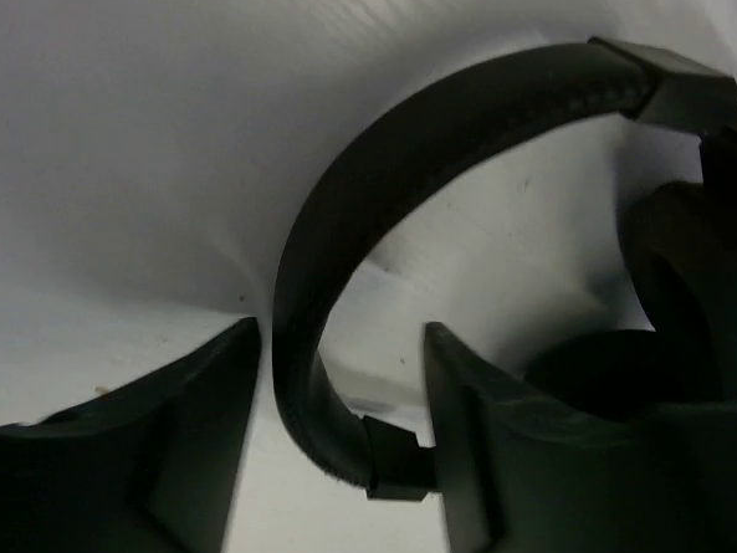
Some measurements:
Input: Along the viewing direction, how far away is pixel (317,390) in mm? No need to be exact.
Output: 145
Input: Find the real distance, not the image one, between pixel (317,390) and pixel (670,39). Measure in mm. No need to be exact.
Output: 144
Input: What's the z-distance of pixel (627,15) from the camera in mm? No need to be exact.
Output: 132
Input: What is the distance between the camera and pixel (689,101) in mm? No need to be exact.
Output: 99
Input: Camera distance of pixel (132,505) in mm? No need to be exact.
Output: 69
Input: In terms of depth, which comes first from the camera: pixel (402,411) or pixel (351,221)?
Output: pixel (351,221)
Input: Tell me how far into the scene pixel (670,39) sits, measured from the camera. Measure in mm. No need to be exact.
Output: 141
